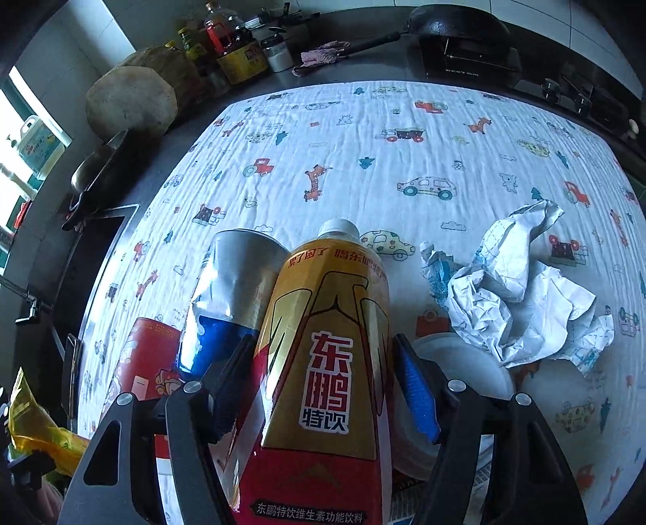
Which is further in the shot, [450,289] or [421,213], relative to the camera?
[421,213]

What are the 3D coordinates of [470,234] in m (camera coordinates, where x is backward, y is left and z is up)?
(-0.173, -0.119, 0.033)

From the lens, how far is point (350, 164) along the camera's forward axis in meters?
0.238

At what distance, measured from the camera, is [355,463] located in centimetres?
6.4

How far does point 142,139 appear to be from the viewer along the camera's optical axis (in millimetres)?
519

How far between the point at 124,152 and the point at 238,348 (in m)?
0.673

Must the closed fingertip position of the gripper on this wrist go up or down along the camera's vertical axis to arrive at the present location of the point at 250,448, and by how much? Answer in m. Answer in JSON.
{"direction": "down", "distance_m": 0.022}

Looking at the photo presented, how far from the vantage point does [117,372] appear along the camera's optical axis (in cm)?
12.9

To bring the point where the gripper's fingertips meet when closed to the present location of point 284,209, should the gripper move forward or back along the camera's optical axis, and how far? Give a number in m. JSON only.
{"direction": "forward", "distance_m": 0.106}

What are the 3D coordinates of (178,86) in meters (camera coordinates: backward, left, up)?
(-0.399, 0.352, 0.462)

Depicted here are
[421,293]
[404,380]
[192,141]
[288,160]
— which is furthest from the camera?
[192,141]

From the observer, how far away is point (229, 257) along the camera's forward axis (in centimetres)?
14.4

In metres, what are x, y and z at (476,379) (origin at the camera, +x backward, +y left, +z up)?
(-0.110, -0.086, -0.058)

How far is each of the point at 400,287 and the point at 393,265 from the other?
1.8 cm

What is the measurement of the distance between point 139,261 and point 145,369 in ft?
0.696

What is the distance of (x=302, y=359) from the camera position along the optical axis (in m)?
0.085

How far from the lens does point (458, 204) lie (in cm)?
18.6

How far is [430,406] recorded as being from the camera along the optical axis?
0.068m

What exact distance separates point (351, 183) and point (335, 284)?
0.152 metres

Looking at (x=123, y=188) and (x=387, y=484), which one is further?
(x=123, y=188)

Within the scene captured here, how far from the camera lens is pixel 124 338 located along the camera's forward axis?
232mm

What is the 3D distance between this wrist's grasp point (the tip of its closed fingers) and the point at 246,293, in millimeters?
52

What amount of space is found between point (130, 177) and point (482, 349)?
0.763 meters

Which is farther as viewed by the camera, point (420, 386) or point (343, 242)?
point (343, 242)

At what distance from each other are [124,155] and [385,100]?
0.622m

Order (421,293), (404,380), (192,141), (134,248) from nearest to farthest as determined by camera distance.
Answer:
(404,380), (421,293), (134,248), (192,141)

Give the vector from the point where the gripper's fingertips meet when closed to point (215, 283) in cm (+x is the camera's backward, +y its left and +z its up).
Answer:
(-1.0, 6.4, 3.1)
